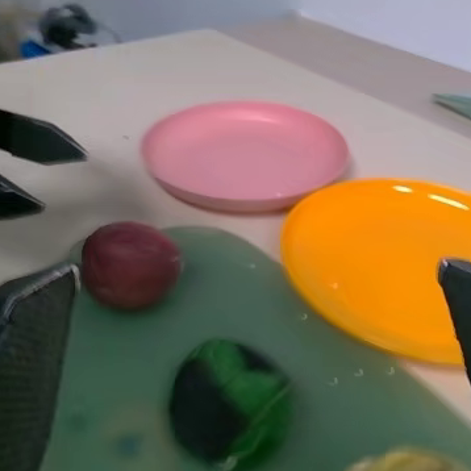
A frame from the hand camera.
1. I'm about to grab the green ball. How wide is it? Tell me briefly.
Close to 56 millimeters.
